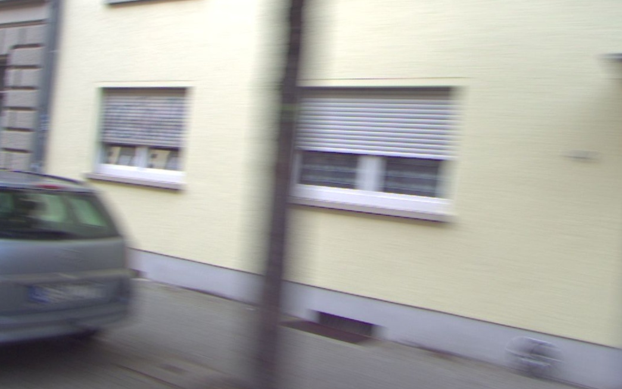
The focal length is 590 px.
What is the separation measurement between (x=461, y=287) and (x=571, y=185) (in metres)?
1.55

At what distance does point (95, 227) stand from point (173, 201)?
157 inches

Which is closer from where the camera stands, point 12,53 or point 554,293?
point 554,293

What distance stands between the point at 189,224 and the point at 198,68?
7.21 feet

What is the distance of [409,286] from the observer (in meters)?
6.67

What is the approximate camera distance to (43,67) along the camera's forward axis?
36.4 ft

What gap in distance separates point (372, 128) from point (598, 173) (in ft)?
8.91

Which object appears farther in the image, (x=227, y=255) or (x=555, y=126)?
(x=227, y=255)

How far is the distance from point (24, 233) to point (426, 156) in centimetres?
420

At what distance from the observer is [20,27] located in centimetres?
1159

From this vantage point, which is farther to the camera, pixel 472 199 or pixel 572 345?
pixel 472 199

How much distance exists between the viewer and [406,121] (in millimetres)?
6989

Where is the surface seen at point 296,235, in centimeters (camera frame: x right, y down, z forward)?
(-7, 21, 323)

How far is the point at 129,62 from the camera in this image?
9.88 m

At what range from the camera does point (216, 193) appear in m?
8.55

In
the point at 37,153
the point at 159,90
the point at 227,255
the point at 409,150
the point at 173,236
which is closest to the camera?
the point at 409,150

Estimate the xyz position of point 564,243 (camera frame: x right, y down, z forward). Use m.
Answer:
(2.57, 0.48, 5.75)

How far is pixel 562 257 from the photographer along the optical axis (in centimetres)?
574

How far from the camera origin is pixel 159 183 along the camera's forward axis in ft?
30.0

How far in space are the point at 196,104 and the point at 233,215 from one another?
1.75 meters

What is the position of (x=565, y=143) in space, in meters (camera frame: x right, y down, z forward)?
(2.59, -0.51, 5.83)

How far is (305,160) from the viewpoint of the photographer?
3.28m

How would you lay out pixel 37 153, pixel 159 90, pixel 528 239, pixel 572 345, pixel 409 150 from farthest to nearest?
pixel 37 153 → pixel 159 90 → pixel 409 150 → pixel 528 239 → pixel 572 345
